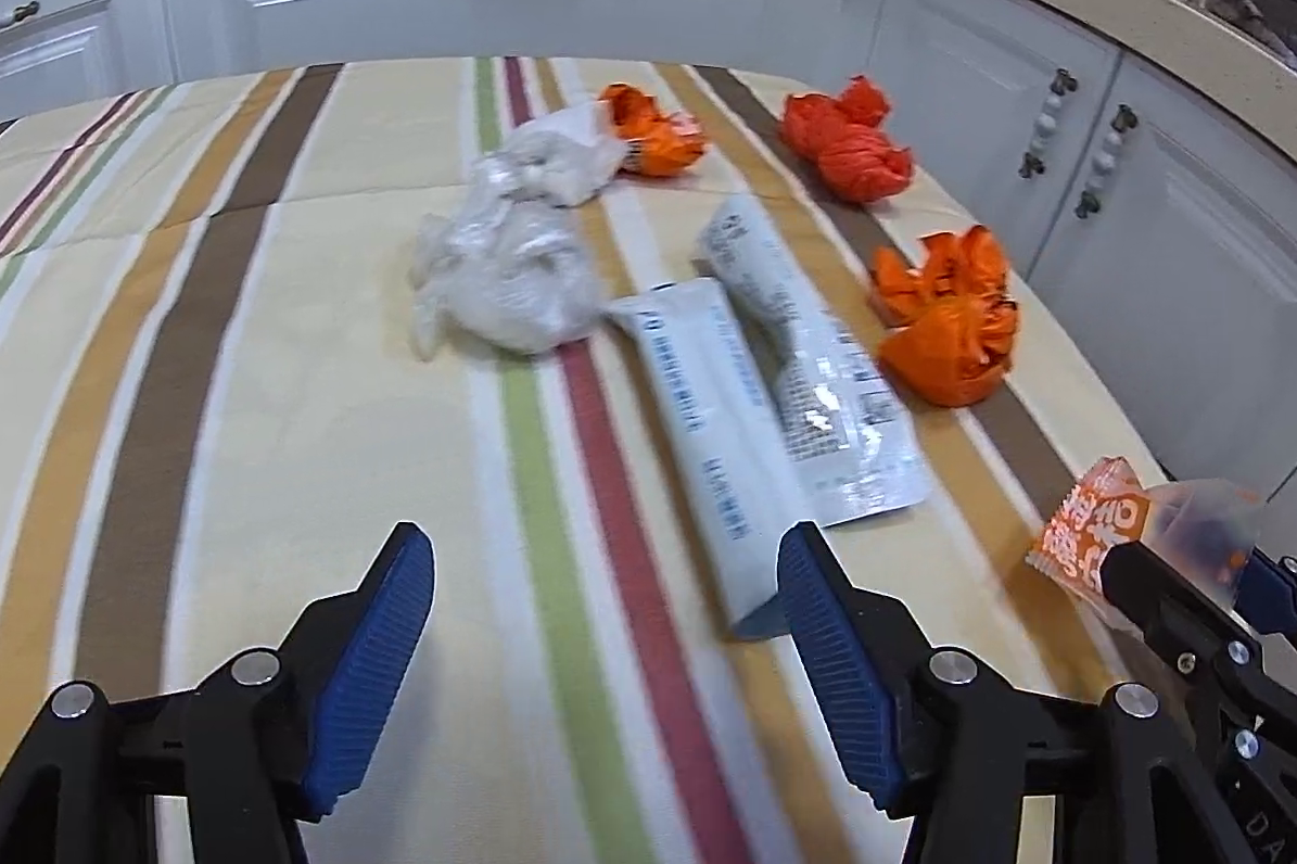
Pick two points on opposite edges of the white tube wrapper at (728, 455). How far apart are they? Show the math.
Real span ≈ 2.8 cm
Endpoints: (681, 474), (781, 435)
Span in the image = √((781 - 681)² + (474 - 435)²) = 107 px
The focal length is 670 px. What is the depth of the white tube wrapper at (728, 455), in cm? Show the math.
Distance from the camera = focal length · real span / span in the image = 670 · 2.8 / 107 = 17.5 cm
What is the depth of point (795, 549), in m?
0.11
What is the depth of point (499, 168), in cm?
21.6
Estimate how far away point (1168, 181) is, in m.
0.41
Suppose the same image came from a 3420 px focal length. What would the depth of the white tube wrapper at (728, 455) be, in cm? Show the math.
Distance from the camera = focal length · real span / span in the image = 3420 · 2.8 / 107 = 89.5 cm
